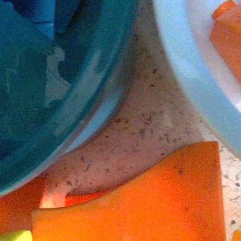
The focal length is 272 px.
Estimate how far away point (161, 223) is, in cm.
8.5
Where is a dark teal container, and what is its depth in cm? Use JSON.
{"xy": [78, 114], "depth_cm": 5.0}
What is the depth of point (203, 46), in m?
0.11
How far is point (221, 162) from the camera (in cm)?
11.2
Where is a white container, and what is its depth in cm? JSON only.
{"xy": [229, 121], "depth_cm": 5.0}
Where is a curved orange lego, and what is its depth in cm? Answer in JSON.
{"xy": [140, 217], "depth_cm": 8.6}
